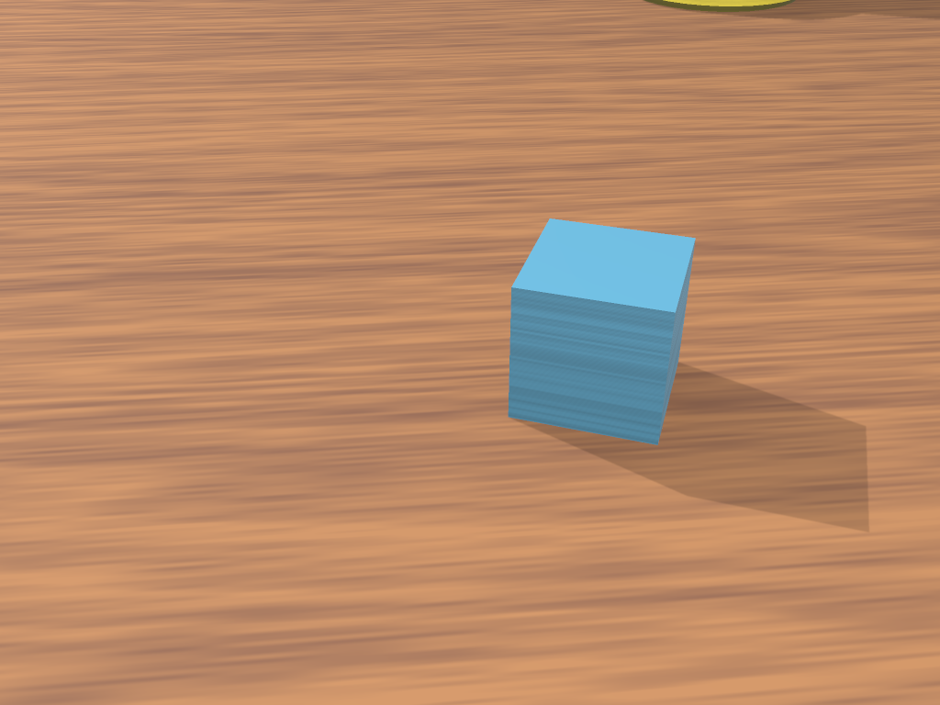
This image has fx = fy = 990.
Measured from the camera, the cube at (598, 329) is 22.1 cm away.
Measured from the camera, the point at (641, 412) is 22.9 cm away.
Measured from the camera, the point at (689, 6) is 54.8 cm away.
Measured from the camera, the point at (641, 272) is 22.7 cm away.
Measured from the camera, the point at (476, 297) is 29.0 cm away.
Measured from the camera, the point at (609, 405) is 23.1 cm away.
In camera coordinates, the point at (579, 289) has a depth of 22.1 cm.
